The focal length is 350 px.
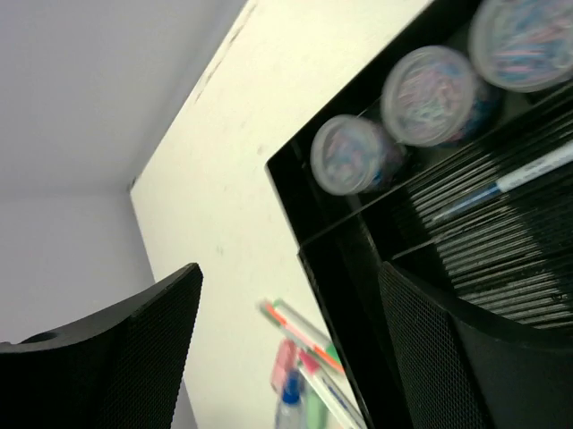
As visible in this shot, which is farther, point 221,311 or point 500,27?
point 221,311

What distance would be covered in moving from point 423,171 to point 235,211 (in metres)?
0.292

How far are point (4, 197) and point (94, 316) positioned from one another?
787 mm

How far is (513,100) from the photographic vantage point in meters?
0.218

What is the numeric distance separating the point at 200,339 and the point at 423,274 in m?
0.466

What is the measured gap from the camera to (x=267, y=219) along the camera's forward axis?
1.436ft

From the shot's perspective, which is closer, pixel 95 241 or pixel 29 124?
pixel 29 124

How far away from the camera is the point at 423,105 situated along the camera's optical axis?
22.1 centimetres

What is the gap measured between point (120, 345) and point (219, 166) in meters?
0.442

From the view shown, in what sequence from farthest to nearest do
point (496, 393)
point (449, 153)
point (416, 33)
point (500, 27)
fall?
point (449, 153)
point (416, 33)
point (500, 27)
point (496, 393)

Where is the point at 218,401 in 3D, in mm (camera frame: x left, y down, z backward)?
(132, 319, -612)

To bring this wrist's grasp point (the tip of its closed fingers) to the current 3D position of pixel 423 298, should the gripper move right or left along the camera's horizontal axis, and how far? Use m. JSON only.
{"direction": "right", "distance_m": 0.039}

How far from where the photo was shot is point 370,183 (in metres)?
0.267

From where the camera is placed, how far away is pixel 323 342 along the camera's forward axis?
0.390m

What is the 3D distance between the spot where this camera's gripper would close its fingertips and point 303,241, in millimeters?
180

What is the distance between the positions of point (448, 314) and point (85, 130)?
644 millimetres

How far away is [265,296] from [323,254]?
0.520ft

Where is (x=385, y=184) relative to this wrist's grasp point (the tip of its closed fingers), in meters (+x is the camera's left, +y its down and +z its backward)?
(-0.073, -0.046, -0.126)

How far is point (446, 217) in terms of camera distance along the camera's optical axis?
0.261m

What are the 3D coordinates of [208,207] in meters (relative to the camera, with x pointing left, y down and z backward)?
(0.132, -0.019, -0.542)

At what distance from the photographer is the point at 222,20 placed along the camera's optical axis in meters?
0.456

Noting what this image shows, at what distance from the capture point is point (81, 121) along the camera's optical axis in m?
0.552

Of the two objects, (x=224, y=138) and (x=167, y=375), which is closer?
(x=167, y=375)

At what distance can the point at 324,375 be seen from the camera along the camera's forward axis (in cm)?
40.0

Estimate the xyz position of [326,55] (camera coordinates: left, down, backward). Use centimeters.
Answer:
(-3.1, -15.8, -33.6)

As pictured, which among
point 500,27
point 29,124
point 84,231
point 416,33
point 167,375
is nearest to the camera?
point 167,375

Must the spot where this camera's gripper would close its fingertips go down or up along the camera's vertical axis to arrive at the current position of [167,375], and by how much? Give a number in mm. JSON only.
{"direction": "down", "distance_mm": 29}
